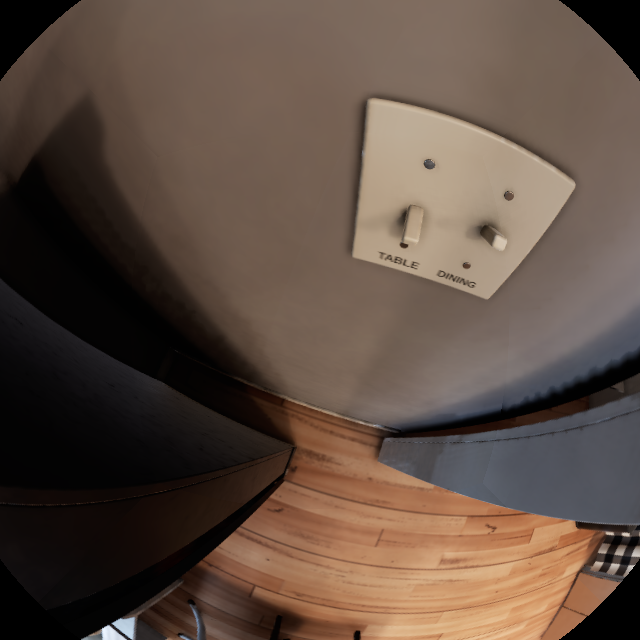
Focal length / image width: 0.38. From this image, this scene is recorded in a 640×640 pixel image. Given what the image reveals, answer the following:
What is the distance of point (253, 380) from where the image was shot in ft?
3.695

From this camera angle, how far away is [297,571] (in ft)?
2.594

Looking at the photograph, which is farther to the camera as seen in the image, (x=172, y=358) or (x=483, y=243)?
(x=172, y=358)

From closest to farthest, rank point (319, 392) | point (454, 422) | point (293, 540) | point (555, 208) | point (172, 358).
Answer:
point (555, 208)
point (454, 422)
point (319, 392)
point (293, 540)
point (172, 358)

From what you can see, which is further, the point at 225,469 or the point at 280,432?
the point at 280,432

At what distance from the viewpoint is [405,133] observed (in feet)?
0.276

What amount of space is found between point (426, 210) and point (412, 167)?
28 millimetres

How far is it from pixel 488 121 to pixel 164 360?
165.4 centimetres

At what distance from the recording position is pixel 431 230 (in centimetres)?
12.8

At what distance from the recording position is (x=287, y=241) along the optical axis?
0.628 ft

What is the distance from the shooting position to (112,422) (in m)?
0.216

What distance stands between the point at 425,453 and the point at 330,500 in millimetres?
734

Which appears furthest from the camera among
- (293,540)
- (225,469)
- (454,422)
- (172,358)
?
(172,358)

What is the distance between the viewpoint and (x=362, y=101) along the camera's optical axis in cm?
8.0

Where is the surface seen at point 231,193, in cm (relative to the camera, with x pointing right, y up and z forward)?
(-6.8, 9.7, 15.9)

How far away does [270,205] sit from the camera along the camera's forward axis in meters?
0.161

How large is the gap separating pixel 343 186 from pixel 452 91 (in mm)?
85

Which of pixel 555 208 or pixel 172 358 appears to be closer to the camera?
pixel 555 208

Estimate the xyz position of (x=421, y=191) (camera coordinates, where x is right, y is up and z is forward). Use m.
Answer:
(0.055, 0.069, 0.109)

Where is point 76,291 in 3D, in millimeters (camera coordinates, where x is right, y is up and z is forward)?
(-1001, 117, 622)

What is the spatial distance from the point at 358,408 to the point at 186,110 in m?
0.890

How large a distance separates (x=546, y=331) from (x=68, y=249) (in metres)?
1.134

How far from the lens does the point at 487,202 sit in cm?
9.6
